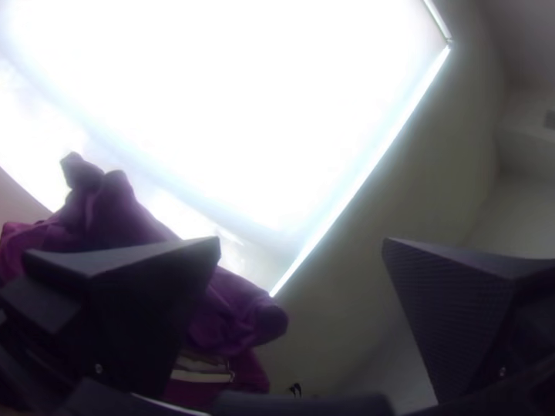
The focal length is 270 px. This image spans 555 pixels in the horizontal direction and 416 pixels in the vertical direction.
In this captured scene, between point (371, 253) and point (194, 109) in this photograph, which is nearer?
point (194, 109)

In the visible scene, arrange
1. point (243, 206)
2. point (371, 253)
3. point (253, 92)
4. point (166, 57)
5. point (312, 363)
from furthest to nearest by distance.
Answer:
1. point (312, 363)
2. point (371, 253)
3. point (243, 206)
4. point (253, 92)
5. point (166, 57)

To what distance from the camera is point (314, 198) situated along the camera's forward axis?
2.610ft

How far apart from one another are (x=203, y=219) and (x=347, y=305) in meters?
0.696

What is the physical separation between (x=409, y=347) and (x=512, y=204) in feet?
3.203

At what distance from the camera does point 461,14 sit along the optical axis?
2.203 feet

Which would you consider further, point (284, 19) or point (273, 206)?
point (273, 206)

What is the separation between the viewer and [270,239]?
2.631ft

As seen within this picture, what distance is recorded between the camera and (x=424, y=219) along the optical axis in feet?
3.332

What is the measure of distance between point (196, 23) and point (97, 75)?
0.916ft

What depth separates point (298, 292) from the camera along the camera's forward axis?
912 mm

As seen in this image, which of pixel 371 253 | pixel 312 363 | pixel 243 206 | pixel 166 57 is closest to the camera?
pixel 166 57

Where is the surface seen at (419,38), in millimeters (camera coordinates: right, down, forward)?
(491, -587, 685)

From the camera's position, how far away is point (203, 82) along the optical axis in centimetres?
57.4

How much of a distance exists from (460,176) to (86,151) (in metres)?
1.413

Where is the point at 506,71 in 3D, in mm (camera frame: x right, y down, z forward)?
(1247, -714, 886)

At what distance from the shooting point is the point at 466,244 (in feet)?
3.957

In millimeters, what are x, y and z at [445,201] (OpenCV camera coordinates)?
(752, -11, 1027)

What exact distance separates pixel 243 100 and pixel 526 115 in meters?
1.424

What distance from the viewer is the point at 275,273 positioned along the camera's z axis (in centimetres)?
85.8

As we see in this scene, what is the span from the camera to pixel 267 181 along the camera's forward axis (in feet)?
2.386

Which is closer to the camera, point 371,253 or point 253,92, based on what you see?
point 253,92

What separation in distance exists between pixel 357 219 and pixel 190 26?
0.777m
